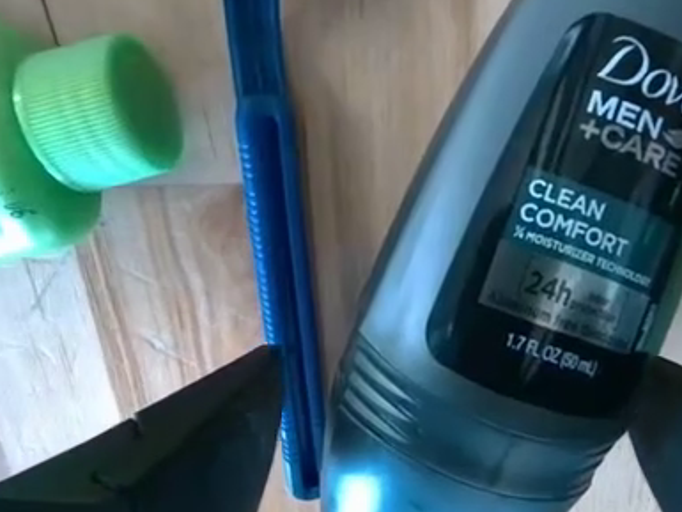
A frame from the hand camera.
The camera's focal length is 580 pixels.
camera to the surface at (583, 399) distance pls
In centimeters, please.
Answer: 7.8 cm
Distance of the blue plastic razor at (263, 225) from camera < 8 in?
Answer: yes
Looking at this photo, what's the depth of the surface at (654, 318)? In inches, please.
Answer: 3.1 in
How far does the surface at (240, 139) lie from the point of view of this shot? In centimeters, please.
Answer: 11.0 cm
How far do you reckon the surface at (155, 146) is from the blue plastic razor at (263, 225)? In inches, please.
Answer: 0.9 in
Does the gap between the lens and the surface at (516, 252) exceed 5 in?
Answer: no
